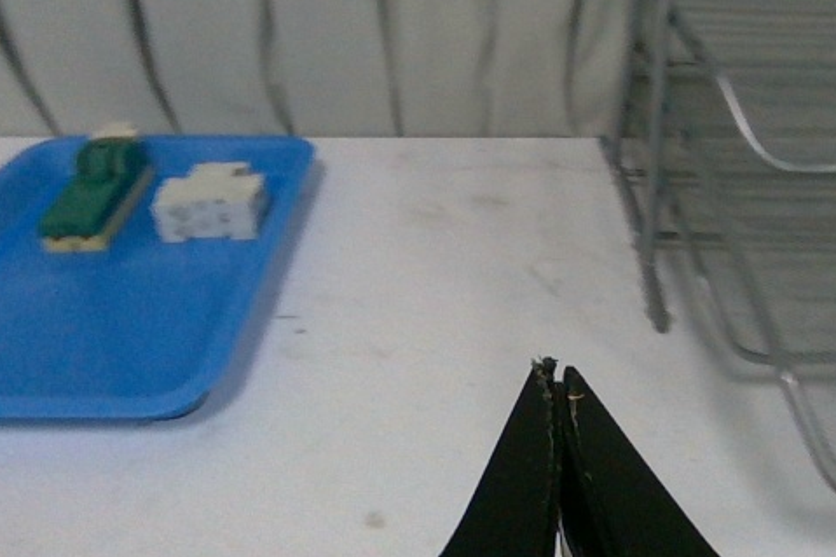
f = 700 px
Would you mind estimating how wide the white terminal block at (212, 203) is? Answer in millimetres. No need to be exact. Digits only.

85

